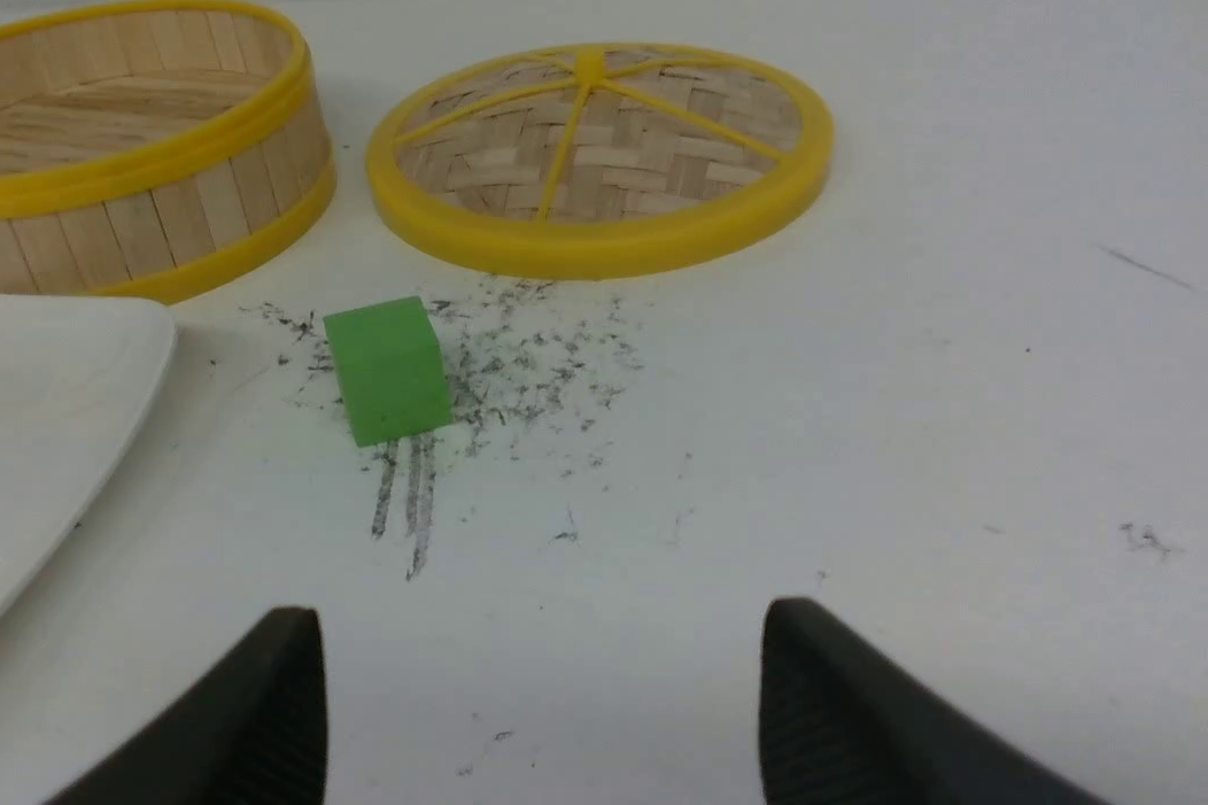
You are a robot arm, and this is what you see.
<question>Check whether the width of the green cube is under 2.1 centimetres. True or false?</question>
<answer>false</answer>
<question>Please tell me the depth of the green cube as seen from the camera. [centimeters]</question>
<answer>34.7 centimetres</answer>
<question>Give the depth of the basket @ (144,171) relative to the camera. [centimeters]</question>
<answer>41.4 centimetres</answer>
